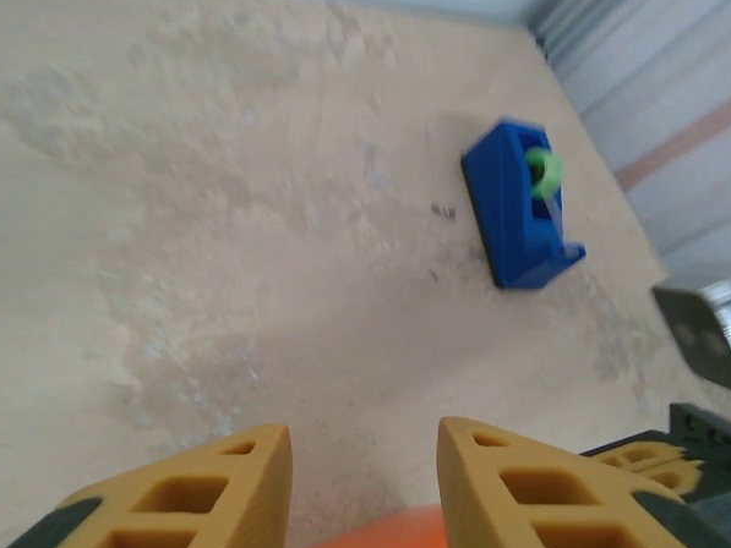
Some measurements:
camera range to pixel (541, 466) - 7.2 cm
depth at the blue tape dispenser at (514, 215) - 43.6 cm
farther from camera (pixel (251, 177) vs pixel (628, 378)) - pixel (628, 378)
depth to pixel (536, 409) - 41.4 cm
